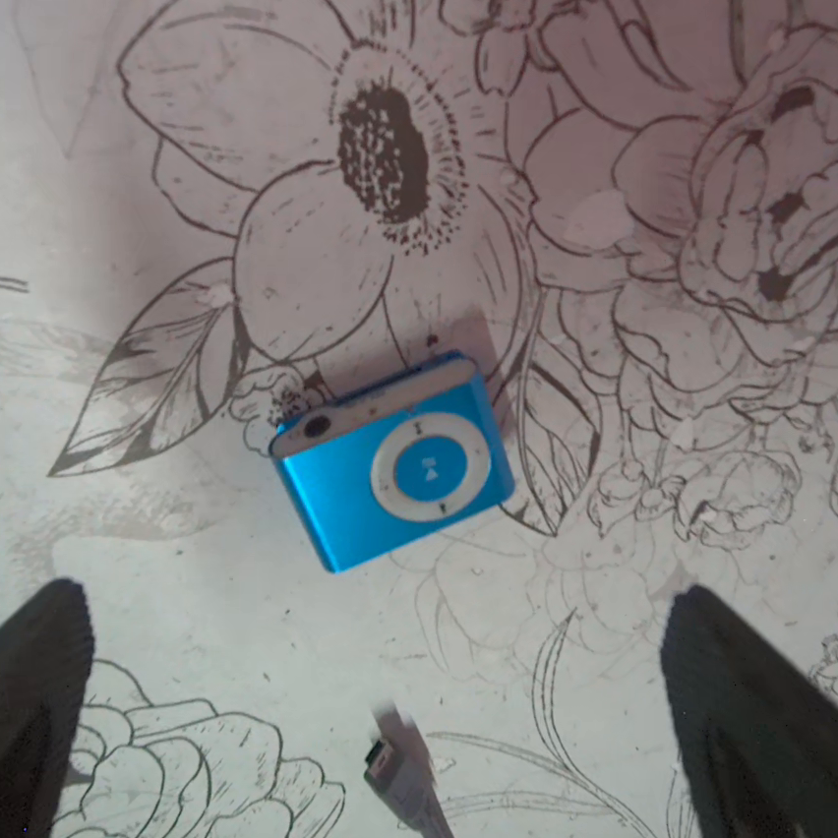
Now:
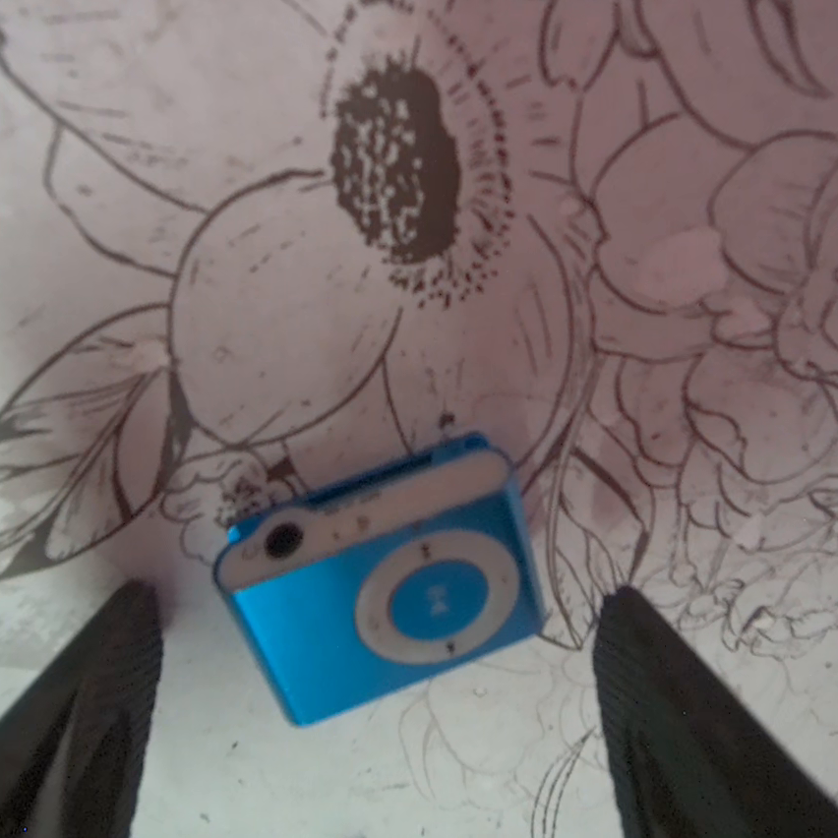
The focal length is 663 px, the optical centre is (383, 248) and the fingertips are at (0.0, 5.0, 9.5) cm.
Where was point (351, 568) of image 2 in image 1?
[365, 441]
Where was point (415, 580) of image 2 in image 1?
[412, 451]
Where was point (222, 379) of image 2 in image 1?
[270, 311]
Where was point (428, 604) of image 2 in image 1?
[423, 471]
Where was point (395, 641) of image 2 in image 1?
[401, 501]
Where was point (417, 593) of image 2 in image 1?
[415, 462]
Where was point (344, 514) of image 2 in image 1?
[359, 407]
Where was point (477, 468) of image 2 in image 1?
[454, 370]
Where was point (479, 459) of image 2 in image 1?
[456, 365]
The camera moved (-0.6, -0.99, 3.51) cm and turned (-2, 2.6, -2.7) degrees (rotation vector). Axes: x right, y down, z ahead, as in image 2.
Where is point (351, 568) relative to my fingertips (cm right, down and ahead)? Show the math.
Match in image 1: (365, 441)
Lens distortion: small
With the camera's turn undone = (365, 441) rotated by (2, -2.6, 2.7) degrees = (327, 415)
Shift in y = 415 - 568 = -153 px
Pixels from centre = 415 - 248 = 167 px
Depth = (focal length · move down - pixels from centre · move ahead) / shift = (663 · (-0.99) - 167 · 3.51) / (-153) = (-656.37 - 586.17) / (-153) = -1242.54 / (-153) = 8.1 cm
Right of the camera ≈ -0.4 cm
Down from the camera ≈ 3.7 cm
From the fingertips = (right, down, depth) - fingertips = (-0.4, 3.7, 8.1) - (0.0, 5.0, 9.5) = (-0.4, -1.3, -1.4) cm
Between the fingers? no
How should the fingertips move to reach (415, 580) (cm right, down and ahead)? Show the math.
Match in image 1: (412, 451)
Lens distortion: small
With the camera's turn undone = (412, 451) rotated by (2, -2.6, 2.7) degrees = (373, 426)
Shift in y = 426 - 580 = -154 px
Pixels from centre = 426 - 248 = 178 px
Depth = (focal length · move down - pixels from centre · move ahead) / shift = (663 · (-0.99) - 178 · 3.51) / (-154) = (-656.37 - 624.78) / (-154) = -1281.15 / (-154) = 8.3 cm
Right of the camera ≈ 0.4 cm
Down from the camera ≈ 3.9 cm
From the fingertips = (right, down, depth) - fingertips = (0.4, 3.9, 8.3) - (0.0, 5.0, 9.5) = (0.4, -1.1, -1.2) cm
Between the fingers? maybe
